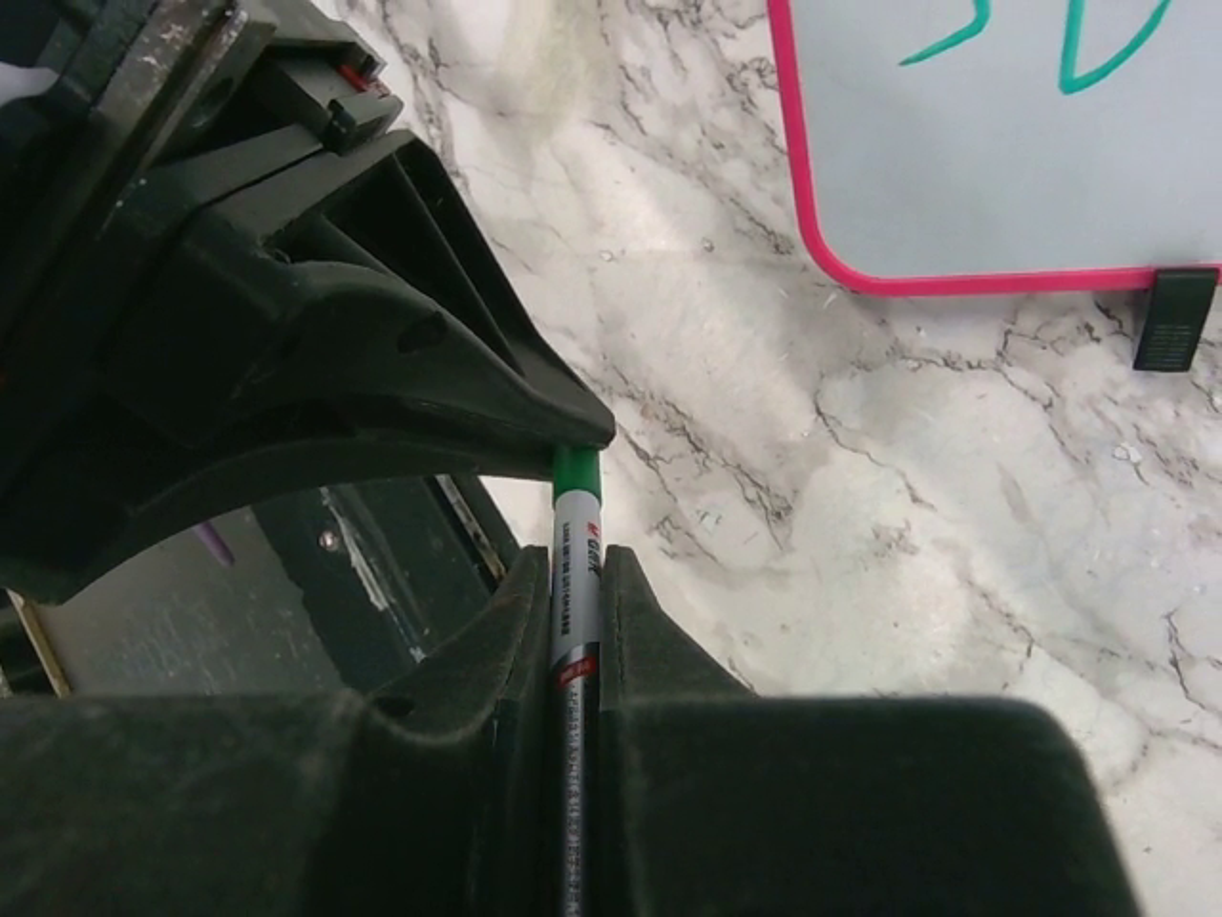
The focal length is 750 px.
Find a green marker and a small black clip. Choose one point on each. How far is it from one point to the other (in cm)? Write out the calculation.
Green marker: pixel (575, 476), depth ≈ 16.6 cm
Small black clip: pixel (1177, 300), depth ≈ 18.5 cm
Gap in the image plane ≈ 15.5 cm
Depth gap = 18.5 - 16.6 = 1.9 cm
Total distance = √(gap in the image plane² + depth gap²) = √(15.5² + 1.9²) = 15.6 cm
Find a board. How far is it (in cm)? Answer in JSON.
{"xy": [1003, 144], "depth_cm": 19.0}
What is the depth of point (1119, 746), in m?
0.23
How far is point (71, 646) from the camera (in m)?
0.58
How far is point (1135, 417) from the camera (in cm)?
22.1
